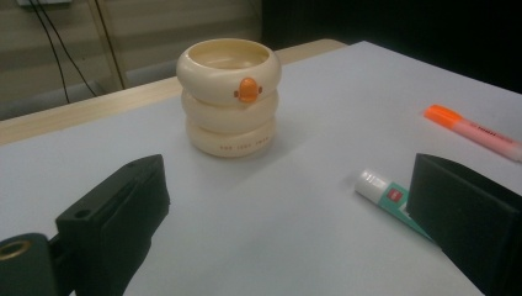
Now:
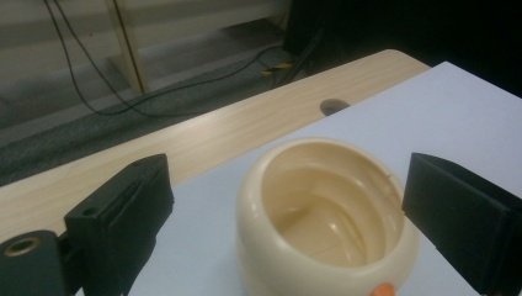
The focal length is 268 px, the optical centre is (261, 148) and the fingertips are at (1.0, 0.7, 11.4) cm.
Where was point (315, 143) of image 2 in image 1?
[225, 40]
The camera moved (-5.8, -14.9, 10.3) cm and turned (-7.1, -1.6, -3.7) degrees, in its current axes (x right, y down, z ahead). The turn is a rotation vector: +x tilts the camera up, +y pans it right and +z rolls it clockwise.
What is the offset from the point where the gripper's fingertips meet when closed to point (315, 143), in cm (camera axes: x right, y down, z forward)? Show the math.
Same point in image 1: (225, 40)
Lens distortion: small
With the camera's turn undone = (225, 40) rotated by (7.1, 1.6, 3.7) degrees = (239, -2)
Disparity in y = -2 - 143 = -145 px
Pixels from centre = -2 - 148 = -150 px
Depth = (focal length · move down - pixels from centre · move ahead) / disparity = (268 · (-14.9) - (-150) · 10.3) / (-145) = (-3993.2 - (-1545)) / (-145) = -2448.2 / (-145) = 16.9 cm
Right of the camera = (x - centre x) · depth / focal length = (315 - 261) · 16.9 / 268 = 3.4 cm
Down from the camera = (y - centre y) · depth / focal length = (143 - 148) · 16.9 / 268 = -0.3 cm
From the fingertips = (right, down, depth) - fingertips = (3.4, -0.3, 16.9) - (1.0, 0.7, 11.4) = (2.4, -1.0, 5.5) cm
Between the fingers? no
